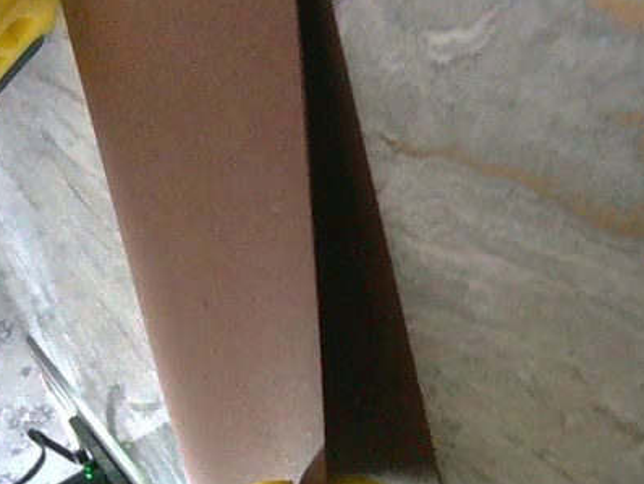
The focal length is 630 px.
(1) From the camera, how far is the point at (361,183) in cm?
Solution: I'd estimate 7.7 centimetres.
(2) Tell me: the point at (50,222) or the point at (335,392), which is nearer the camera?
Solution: The point at (335,392), I think.
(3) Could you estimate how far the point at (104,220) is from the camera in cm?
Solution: Approximately 18.9 centimetres.
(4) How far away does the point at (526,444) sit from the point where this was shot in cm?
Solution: That's 7.1 centimetres.
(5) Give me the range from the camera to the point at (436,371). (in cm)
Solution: Estimated at 8.0 centimetres.
